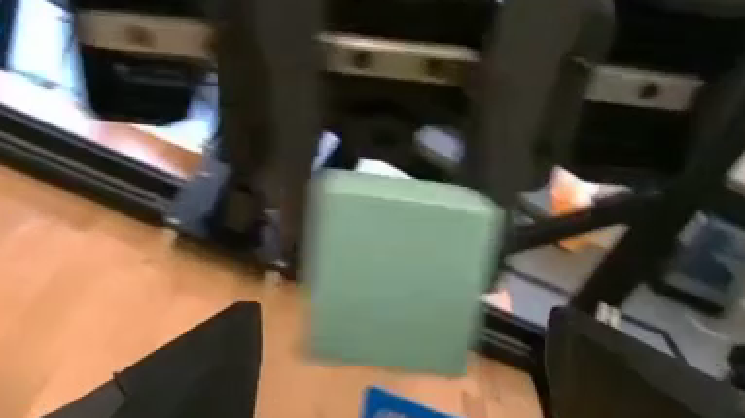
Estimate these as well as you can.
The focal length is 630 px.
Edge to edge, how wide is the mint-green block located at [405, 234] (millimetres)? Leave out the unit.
32
